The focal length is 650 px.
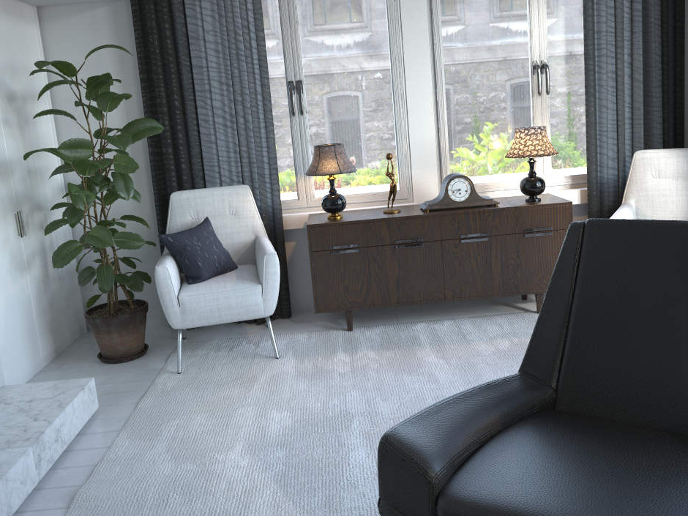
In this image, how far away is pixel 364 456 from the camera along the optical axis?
2.24 metres

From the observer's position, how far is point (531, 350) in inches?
69.6

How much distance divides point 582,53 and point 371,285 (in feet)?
6.05

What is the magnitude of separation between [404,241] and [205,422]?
138 cm

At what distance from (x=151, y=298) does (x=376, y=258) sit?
1.46m

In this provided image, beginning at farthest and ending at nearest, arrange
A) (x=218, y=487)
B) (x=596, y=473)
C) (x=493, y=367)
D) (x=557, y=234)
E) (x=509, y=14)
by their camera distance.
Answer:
1. (x=509, y=14)
2. (x=557, y=234)
3. (x=493, y=367)
4. (x=218, y=487)
5. (x=596, y=473)

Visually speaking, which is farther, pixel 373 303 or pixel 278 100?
pixel 278 100

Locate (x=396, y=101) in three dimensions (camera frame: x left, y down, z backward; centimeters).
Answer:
(-30, -91, -371)

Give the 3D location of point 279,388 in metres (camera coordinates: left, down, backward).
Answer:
(0.28, 0.57, -2.86)

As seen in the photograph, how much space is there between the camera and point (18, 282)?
318cm

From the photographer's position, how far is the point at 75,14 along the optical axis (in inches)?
141

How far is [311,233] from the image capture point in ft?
11.1

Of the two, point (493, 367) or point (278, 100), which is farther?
point (278, 100)

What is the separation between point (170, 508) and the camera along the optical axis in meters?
2.05

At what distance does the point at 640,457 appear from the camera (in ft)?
4.71

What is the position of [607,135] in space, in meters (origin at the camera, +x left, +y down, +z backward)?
(-1.50, -0.70, -3.65)

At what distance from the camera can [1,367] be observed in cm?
278

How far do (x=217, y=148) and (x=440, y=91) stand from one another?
1.33 meters

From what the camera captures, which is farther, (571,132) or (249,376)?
(571,132)

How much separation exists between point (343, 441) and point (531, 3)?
8.77 feet

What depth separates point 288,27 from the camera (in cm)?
361

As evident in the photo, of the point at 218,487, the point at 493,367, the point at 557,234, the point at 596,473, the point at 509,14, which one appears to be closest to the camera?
the point at 596,473

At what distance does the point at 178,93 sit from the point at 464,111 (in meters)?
1.64
